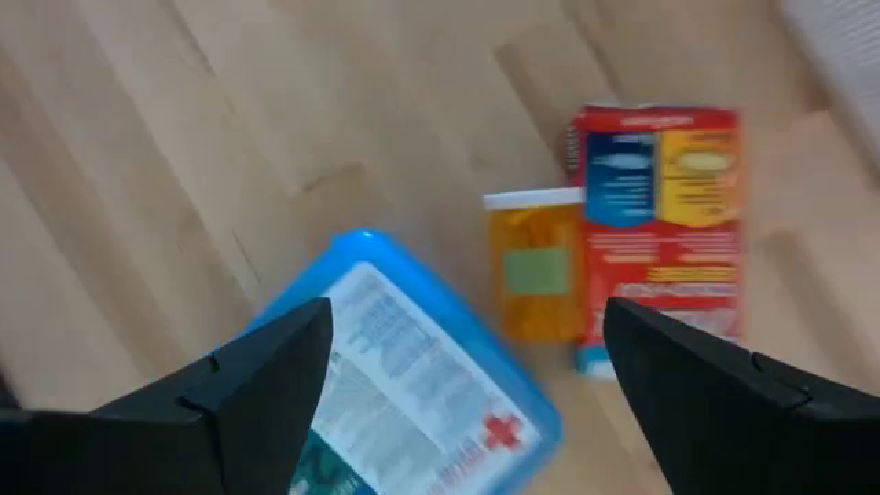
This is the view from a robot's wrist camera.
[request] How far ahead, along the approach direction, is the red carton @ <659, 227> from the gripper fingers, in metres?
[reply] ~0.113 m
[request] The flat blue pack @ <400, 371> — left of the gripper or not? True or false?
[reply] true
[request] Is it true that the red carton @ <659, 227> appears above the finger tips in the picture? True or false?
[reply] true
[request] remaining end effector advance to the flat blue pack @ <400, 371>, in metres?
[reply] ~0.075 m
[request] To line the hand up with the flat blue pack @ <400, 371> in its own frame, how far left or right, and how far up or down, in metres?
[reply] left by 0.027 m, then down by 0.068 m
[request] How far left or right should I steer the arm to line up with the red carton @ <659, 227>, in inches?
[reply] right by 3.8 in
